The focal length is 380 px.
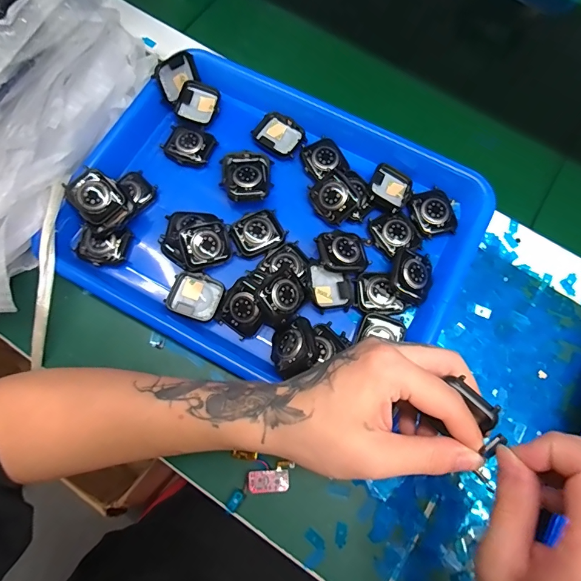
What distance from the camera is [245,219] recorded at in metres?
0.341

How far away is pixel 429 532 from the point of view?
288mm

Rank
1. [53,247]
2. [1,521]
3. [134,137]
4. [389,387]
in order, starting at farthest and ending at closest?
[134,137] → [53,247] → [1,521] → [389,387]

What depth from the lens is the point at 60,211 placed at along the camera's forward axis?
0.324m

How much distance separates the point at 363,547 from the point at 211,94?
1.380 ft

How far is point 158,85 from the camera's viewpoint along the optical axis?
35.6cm

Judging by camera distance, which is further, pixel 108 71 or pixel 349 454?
pixel 108 71

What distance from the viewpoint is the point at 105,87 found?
329 millimetres

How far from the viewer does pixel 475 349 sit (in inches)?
12.77

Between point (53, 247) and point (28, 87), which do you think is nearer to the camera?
point (28, 87)

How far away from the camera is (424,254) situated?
336 mm

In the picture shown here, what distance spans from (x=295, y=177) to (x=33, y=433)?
283 millimetres

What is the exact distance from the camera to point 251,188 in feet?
1.099

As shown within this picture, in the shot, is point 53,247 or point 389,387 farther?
point 53,247

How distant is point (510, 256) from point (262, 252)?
22.4cm

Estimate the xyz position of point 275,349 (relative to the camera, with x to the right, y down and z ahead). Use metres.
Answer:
(-0.012, 0.047, 0.306)

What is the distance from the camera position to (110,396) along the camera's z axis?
0.244 m

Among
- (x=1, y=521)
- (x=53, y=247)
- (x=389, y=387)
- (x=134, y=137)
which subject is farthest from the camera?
(x=134, y=137)

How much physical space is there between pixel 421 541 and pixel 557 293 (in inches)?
9.33

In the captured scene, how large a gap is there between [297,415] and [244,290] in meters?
0.125

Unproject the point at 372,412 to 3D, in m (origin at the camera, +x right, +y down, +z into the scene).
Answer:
(0.043, 0.065, 0.204)

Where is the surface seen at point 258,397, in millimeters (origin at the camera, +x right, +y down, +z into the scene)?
(-19, 64, 230)

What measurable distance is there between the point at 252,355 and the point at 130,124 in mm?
239
